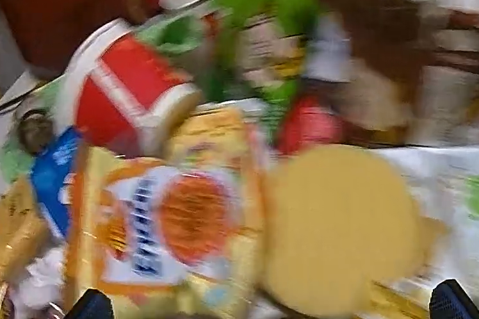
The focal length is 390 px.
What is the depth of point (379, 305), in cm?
18.3
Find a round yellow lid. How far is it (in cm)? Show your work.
Position in the image: (345, 230)
Edges: (339, 317), (349, 146)
Apparent size = √((349 - 339)² + (317 - 146)²) = 171 px
Real size ≈ 8.7 cm
Distance = focal length × real size / apparent size = 390 × 8.7 / 171 = 19.8 cm
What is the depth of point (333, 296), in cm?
19.3
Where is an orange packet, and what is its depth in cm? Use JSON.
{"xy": [172, 223], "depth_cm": 16.8}
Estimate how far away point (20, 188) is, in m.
0.219
